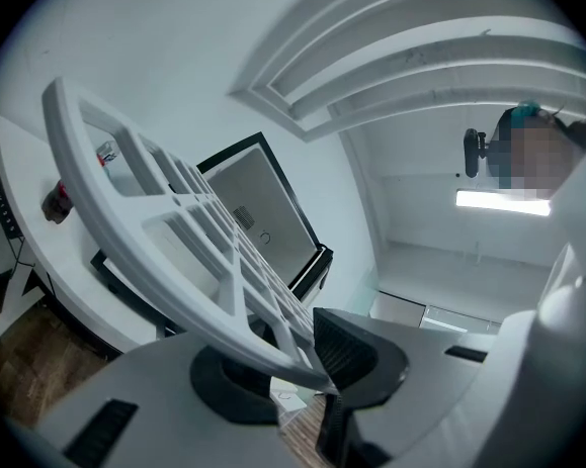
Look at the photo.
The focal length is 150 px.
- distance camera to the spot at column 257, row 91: 31.0in.
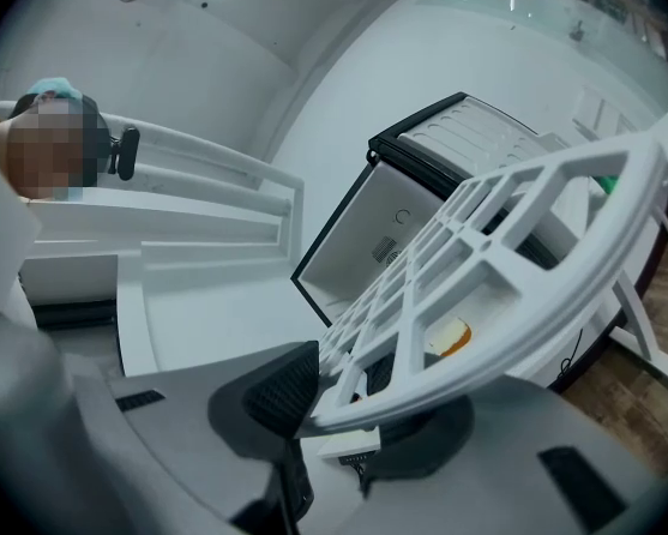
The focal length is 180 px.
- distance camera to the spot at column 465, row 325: 13.2in.
